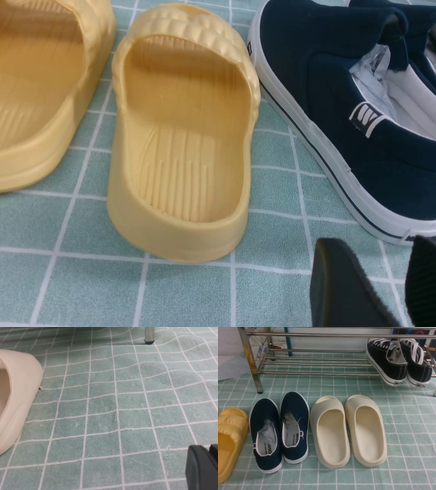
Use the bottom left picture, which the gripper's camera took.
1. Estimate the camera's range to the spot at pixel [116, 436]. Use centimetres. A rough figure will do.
29 cm
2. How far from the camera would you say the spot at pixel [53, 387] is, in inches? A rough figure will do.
16 in
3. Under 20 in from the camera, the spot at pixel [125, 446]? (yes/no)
yes
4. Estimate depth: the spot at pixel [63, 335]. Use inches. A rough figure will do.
23 in
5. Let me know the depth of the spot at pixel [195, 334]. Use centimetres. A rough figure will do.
49 cm
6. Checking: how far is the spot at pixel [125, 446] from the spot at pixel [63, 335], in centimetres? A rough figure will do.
43 cm
